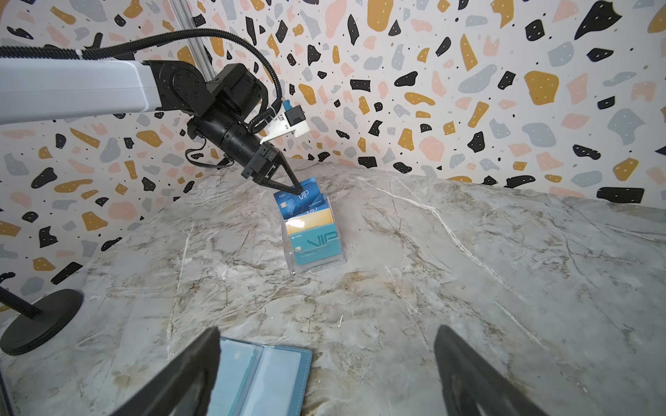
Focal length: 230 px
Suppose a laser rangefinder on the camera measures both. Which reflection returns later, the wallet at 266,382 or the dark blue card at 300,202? the dark blue card
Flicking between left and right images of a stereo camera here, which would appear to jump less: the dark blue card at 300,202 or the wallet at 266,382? the dark blue card
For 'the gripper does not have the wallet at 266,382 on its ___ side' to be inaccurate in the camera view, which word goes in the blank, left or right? left
